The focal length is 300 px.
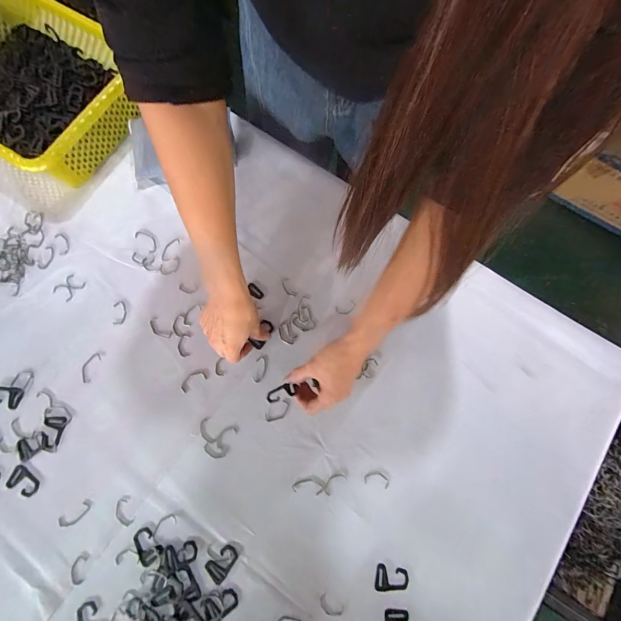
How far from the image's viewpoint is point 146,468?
1.367ft

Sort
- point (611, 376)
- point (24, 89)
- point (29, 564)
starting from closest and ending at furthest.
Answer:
point (29, 564) → point (611, 376) → point (24, 89)

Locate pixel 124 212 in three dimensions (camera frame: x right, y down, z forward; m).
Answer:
(-0.306, -0.161, 0.500)

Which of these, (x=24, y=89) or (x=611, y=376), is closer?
(x=611, y=376)

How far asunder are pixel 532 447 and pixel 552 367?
4.72 inches

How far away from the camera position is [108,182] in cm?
51.1

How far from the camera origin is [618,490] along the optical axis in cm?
49.1

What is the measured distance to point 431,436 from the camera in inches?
16.83

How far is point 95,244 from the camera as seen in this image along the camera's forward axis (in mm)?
482

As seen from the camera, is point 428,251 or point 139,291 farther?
point 139,291

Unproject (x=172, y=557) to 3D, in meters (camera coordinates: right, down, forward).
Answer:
(-0.178, 0.320, 0.394)

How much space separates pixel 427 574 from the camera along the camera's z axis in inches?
15.30

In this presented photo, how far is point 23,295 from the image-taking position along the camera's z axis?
46.8cm

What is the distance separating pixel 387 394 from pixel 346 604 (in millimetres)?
263

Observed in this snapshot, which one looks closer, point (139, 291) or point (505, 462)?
point (505, 462)

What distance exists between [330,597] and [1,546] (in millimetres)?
432

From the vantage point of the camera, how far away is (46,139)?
50.1 centimetres

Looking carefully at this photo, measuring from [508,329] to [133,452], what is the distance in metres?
0.579

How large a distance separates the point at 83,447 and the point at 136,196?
0.390 metres

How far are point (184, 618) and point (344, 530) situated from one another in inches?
8.79

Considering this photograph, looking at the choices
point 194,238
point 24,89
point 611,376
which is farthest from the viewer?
point 24,89

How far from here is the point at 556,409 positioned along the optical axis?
434mm

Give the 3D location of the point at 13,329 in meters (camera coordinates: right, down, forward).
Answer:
(-0.444, 0.028, 0.456)
